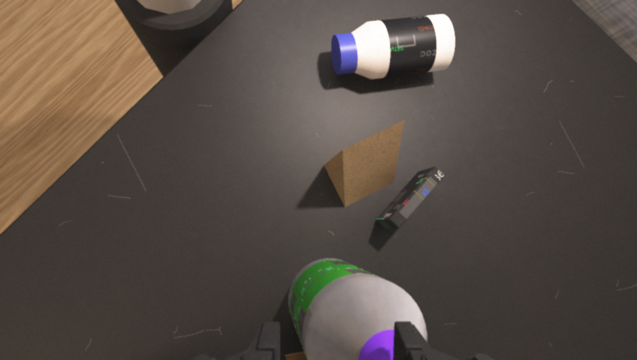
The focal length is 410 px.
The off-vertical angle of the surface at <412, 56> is 49°.
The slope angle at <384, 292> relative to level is 60°.
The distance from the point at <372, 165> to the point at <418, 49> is 96 mm.
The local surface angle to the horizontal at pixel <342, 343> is 60°.
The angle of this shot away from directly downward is 10°.
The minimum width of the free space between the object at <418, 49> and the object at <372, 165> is 47 mm.
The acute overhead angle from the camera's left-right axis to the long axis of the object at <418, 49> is 10°.
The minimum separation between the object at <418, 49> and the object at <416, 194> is 78 mm.
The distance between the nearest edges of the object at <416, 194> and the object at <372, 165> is 9 mm.
